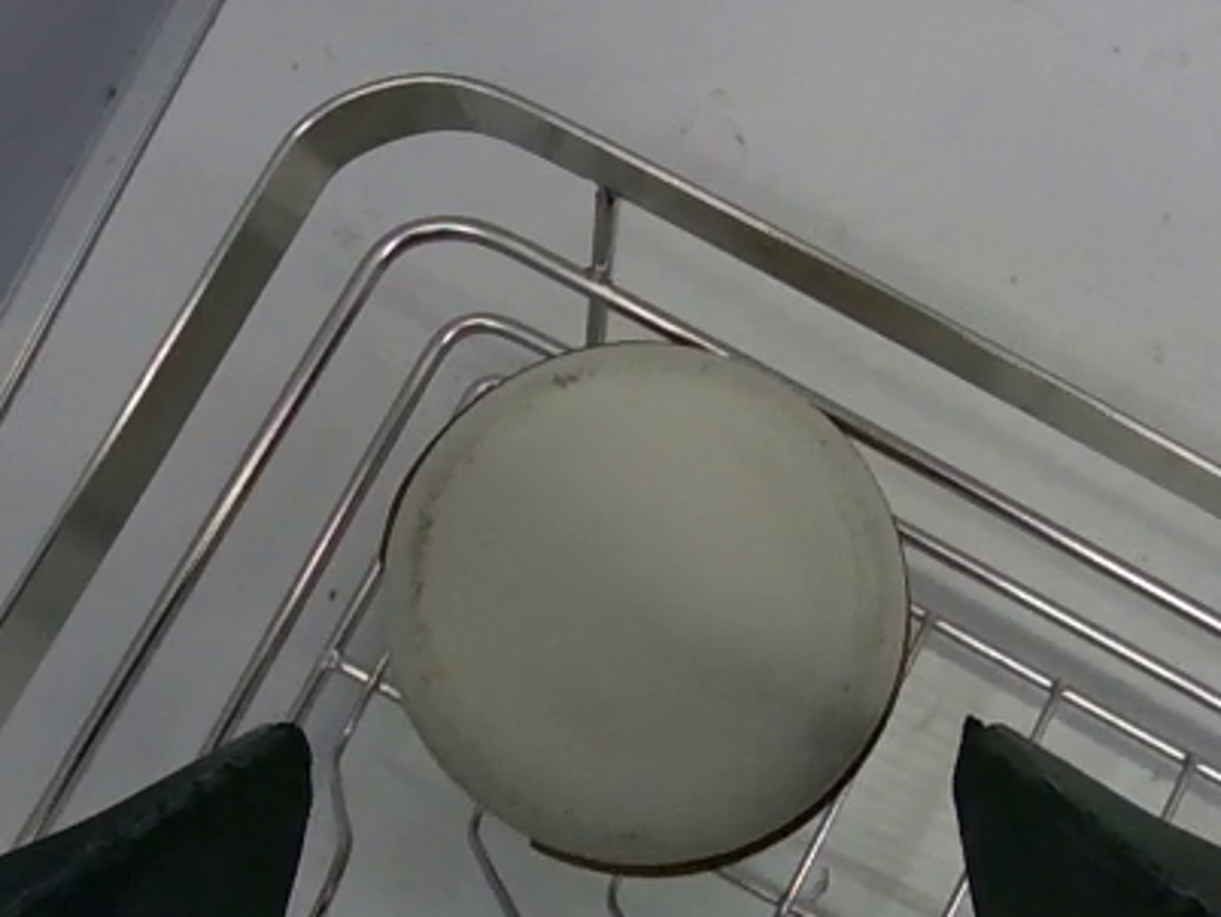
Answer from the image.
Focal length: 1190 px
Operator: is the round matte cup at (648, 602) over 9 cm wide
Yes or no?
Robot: no
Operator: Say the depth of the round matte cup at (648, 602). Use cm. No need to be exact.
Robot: 14
